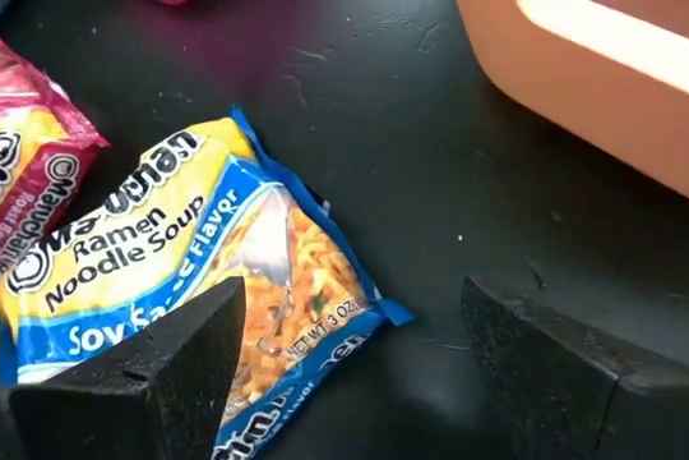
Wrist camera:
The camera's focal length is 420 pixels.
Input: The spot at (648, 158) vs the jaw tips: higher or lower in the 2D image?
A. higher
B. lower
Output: A
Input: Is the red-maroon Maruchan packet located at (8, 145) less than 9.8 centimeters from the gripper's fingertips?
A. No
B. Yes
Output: A
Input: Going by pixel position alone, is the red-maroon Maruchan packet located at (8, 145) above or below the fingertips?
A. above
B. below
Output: A
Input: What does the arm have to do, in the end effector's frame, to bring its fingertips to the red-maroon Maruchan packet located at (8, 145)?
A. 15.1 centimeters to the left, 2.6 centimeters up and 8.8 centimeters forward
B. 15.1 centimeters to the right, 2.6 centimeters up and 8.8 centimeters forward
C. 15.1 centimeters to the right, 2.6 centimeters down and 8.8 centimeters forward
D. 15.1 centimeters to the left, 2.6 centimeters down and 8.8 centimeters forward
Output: A
